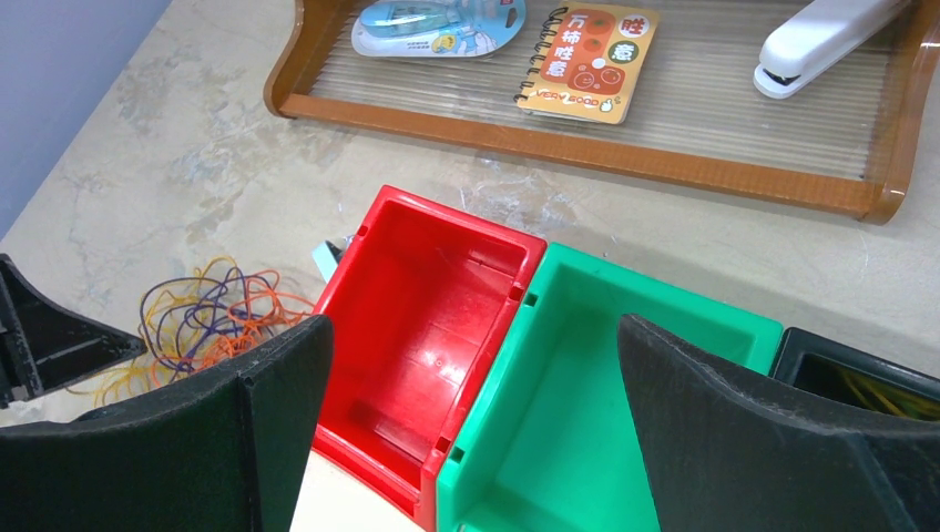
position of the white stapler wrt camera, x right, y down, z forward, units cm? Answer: [21.0, -14.7, 28.2]
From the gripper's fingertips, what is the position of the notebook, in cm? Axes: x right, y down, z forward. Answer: [8.7, -18.5, 21.2]
